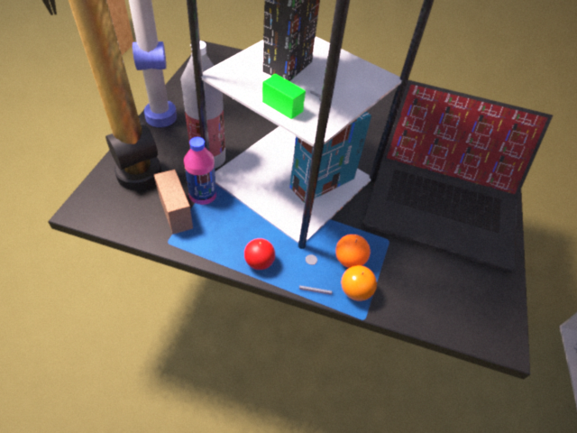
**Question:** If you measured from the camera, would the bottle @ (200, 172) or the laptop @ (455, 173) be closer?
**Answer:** the bottle

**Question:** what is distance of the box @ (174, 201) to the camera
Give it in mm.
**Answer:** 921 mm

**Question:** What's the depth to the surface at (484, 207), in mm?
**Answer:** 1067 mm

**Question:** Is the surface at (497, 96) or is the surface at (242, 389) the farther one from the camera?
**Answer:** the surface at (497, 96)

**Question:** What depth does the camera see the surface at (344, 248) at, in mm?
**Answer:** 903 mm

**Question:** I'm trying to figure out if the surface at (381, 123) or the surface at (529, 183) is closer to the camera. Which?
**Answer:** the surface at (381, 123)

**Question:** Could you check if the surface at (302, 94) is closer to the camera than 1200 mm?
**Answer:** yes

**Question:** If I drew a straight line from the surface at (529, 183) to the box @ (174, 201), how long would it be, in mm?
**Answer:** 1850 mm

